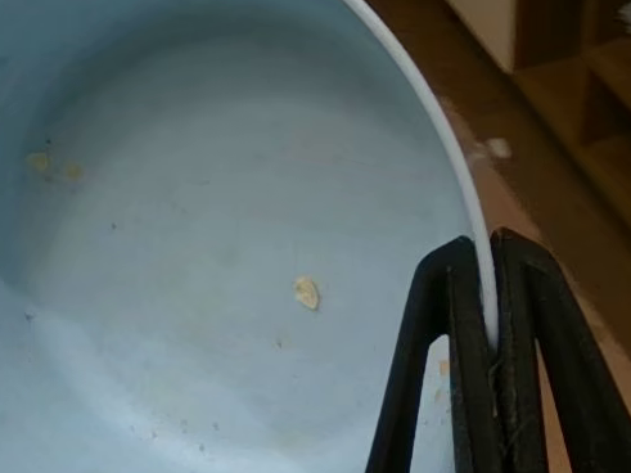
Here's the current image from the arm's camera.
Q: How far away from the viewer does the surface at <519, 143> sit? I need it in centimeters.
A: 125
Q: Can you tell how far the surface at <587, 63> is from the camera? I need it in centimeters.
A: 94
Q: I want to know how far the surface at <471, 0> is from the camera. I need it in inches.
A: 49
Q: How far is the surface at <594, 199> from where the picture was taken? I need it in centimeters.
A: 114
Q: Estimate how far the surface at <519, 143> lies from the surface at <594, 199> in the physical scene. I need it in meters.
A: 0.16
